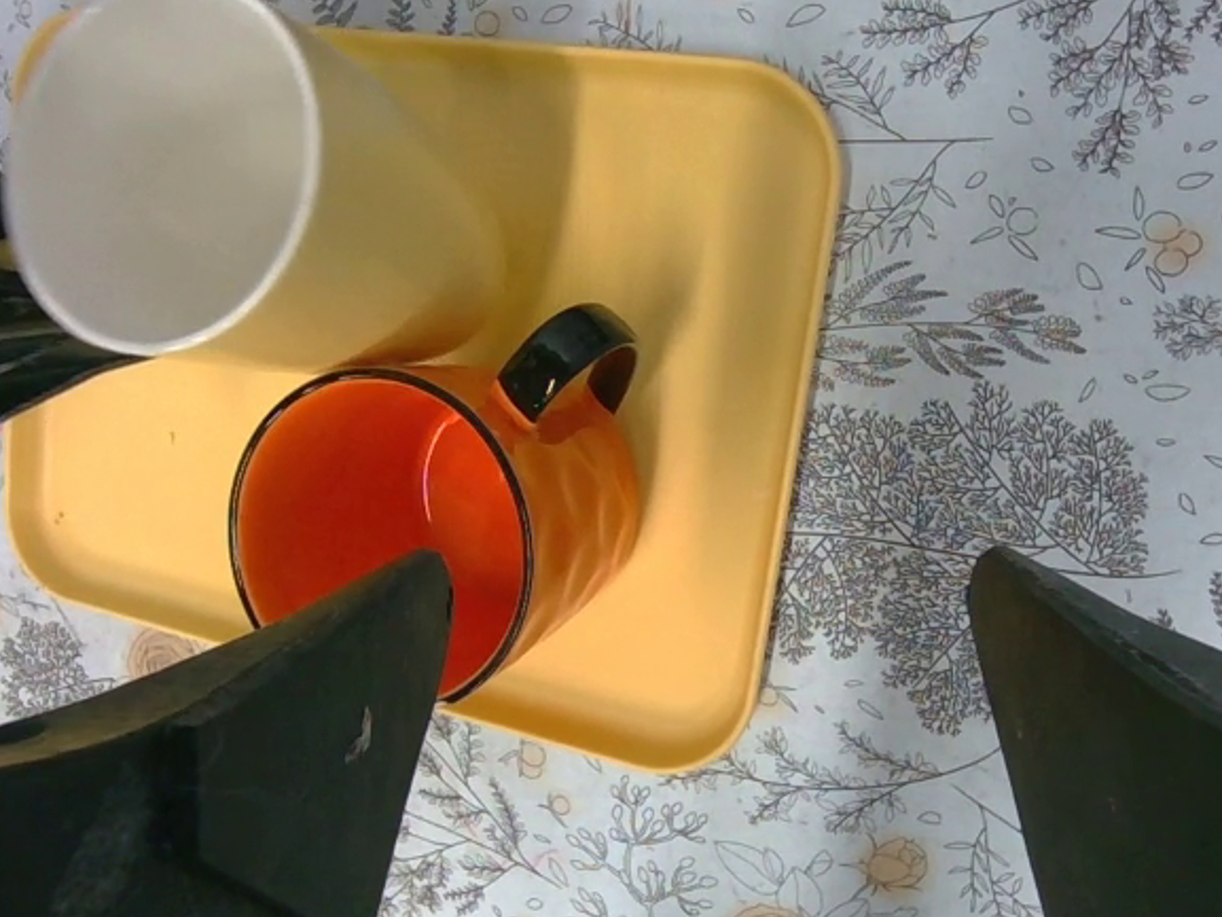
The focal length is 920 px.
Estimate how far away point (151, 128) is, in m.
0.21
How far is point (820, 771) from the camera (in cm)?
29.5
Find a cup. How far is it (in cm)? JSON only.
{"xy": [231, 172], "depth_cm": 22.7}
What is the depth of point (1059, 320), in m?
0.26
